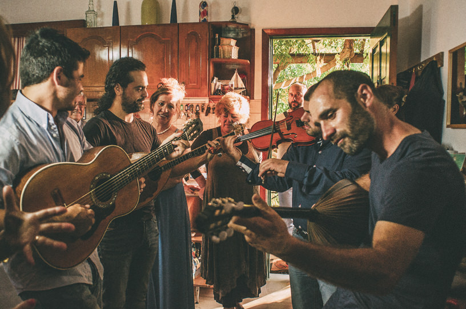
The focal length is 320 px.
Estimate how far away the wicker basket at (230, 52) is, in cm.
362.1
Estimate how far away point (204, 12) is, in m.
3.768
